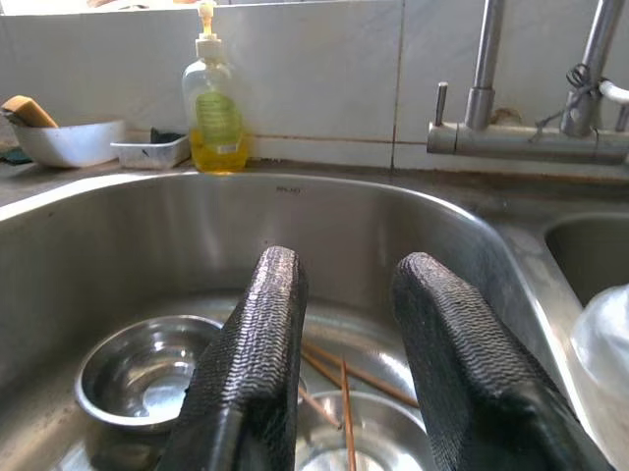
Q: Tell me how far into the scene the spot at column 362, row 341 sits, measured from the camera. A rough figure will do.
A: 471 mm
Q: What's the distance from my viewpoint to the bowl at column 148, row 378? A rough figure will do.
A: 431 mm
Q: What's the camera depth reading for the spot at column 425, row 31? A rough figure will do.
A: 427 mm
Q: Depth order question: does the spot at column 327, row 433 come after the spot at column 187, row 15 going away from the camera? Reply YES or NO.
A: NO
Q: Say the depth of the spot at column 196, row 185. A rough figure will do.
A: 488 mm
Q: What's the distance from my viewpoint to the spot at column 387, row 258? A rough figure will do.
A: 444 mm
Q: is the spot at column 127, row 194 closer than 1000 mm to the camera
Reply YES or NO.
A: YES
